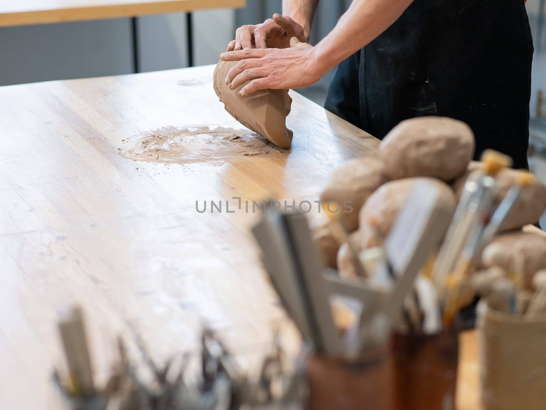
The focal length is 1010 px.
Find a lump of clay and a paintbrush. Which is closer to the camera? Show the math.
Lump of clay: pixel (427, 148), depth ≈ 134.5 cm
Paintbrush: pixel (468, 216), depth ≈ 109.9 cm
Depths: 109.9 < 134.5
Closer: paintbrush
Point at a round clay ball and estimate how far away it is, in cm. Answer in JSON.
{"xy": [392, 205], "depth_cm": 129.7}
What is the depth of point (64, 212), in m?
1.79
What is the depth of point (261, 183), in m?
1.94
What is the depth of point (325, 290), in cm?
103.8
